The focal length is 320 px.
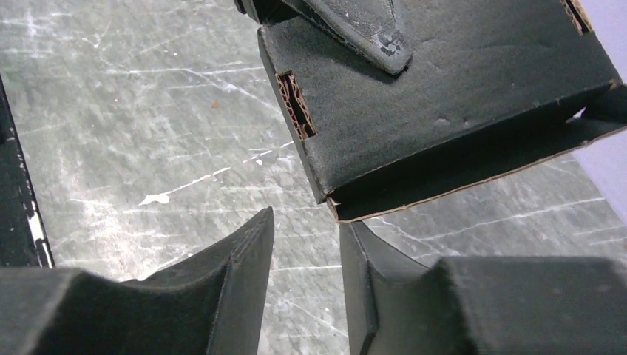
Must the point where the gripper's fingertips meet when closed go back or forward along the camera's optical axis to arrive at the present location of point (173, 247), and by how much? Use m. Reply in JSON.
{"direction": "forward", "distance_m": 0.228}

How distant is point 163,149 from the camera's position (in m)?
0.413

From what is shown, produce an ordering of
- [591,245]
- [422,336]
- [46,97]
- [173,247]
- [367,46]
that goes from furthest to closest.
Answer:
[591,245] → [46,97] → [173,247] → [367,46] → [422,336]

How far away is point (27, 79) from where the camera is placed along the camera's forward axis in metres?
0.417

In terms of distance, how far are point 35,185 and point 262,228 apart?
16.02 inches

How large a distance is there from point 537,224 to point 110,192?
573mm

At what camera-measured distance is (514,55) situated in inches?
5.03

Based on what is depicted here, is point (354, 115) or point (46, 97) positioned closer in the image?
point (354, 115)

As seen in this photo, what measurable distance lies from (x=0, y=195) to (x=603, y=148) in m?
0.798

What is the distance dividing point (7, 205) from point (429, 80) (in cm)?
47.2

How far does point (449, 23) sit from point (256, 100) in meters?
0.355

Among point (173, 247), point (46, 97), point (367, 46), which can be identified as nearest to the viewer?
point (367, 46)

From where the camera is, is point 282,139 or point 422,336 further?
point 282,139

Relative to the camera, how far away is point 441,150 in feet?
0.418

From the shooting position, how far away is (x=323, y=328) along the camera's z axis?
37.3 cm

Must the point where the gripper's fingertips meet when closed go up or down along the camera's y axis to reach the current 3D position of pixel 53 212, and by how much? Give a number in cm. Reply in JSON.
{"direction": "down", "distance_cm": 2.4}

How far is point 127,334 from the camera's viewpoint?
42 mm

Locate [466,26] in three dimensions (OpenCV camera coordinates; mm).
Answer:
(61, -62, 131)

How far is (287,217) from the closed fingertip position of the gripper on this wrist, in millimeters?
264

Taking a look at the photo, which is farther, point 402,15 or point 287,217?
point 287,217

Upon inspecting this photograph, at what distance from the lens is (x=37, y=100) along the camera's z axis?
0.410 m

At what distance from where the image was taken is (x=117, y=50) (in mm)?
448

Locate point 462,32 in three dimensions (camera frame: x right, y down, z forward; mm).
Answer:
(59, -59, 131)

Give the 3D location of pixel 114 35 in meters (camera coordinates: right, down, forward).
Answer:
(-0.293, -0.201, 0.455)

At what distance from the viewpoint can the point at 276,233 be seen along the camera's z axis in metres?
0.400

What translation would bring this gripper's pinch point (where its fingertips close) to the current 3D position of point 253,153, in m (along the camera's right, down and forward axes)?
(-0.081, -0.049, 0.280)

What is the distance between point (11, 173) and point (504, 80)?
1.660 feet
